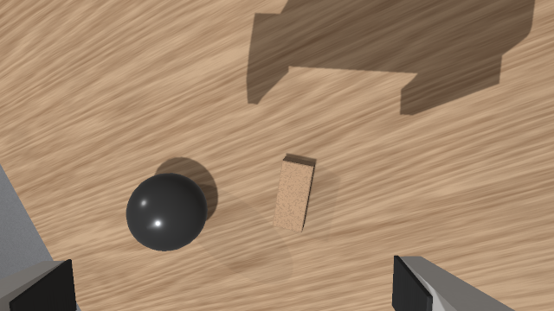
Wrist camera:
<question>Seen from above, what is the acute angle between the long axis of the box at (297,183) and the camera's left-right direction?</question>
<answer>82 deg</answer>
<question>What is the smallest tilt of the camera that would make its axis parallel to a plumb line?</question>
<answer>19 deg</answer>
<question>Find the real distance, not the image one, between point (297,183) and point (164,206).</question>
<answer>10.6 cm</answer>
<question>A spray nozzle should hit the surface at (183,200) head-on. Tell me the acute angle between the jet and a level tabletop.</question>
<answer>26 deg</answer>
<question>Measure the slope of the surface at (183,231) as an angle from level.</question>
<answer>51 deg</answer>
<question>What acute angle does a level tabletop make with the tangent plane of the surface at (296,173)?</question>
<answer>0 deg</answer>
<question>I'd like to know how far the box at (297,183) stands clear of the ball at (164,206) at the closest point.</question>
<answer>5.8 cm</answer>
